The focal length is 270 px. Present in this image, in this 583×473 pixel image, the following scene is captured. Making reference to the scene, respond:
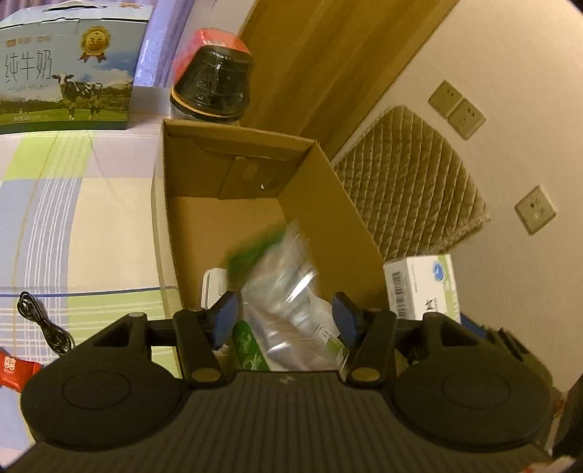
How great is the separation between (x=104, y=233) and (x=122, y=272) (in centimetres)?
5.9

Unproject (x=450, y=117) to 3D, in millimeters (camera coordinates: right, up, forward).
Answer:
(448, 314, 601)

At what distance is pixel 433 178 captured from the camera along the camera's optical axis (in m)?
0.62

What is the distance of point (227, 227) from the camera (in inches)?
15.10

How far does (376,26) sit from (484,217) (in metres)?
0.55

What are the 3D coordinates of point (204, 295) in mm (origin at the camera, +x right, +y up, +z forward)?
(-94, -73, 294)

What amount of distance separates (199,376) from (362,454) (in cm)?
4.3

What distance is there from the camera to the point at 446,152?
1.932 ft

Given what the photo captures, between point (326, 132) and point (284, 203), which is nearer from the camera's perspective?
point (284, 203)

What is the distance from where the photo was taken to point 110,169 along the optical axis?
339 millimetres

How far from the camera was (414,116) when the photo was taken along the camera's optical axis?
2.152 feet

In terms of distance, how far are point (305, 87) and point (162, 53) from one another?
2.962 feet

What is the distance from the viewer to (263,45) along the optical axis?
510 millimetres

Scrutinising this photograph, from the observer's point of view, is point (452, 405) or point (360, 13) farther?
point (360, 13)

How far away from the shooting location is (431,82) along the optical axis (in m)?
0.63

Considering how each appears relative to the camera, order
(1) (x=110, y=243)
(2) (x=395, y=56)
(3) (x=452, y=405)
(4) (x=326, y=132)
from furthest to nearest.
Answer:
(4) (x=326, y=132) > (2) (x=395, y=56) > (1) (x=110, y=243) > (3) (x=452, y=405)

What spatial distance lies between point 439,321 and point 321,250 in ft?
0.96

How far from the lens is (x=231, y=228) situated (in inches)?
15.25

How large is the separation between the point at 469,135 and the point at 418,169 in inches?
6.98

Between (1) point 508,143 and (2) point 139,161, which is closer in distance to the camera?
(2) point 139,161

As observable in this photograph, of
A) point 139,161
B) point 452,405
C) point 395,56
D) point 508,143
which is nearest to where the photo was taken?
point 452,405

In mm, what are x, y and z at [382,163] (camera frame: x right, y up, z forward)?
(272, 196, 733)

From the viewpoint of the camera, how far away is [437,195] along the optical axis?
0.61 metres
